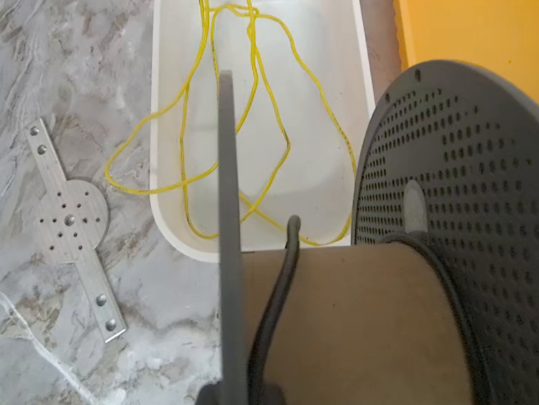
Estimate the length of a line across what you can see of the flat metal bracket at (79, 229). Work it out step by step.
Physical size: about 6.3 cm
Opposite edges: (35, 236), (107, 225)
Size in pixels = sqrt((107 - 35)^2 + (236 - 225)^2) = 73 px
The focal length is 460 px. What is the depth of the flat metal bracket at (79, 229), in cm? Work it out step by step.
Depth = focal length * physical size / size in pixels = 460 * 6.3 / 73 = 39.7 cm
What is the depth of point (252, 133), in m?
0.397
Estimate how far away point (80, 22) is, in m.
0.459
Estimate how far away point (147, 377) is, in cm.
35.0
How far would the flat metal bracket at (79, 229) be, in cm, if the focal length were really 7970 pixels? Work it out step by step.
Depth = focal length * physical size / size in pixels = 7970 * 6.3 / 73 = 687.8 cm
